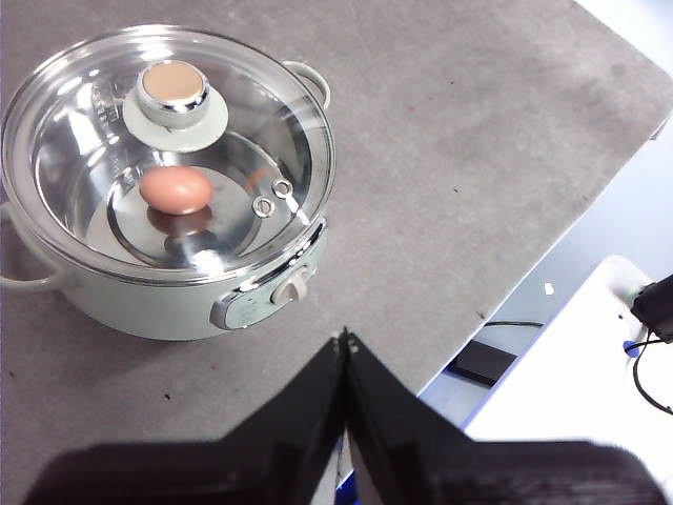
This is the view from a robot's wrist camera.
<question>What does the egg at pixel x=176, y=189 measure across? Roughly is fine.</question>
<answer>4 cm</answer>
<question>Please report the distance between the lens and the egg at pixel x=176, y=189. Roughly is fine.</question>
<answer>35 cm</answer>
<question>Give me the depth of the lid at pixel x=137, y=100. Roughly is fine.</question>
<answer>32 cm</answer>
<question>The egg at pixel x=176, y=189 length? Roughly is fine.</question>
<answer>5 cm</answer>
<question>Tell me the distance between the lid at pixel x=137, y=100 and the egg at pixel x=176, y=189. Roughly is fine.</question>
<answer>6 cm</answer>
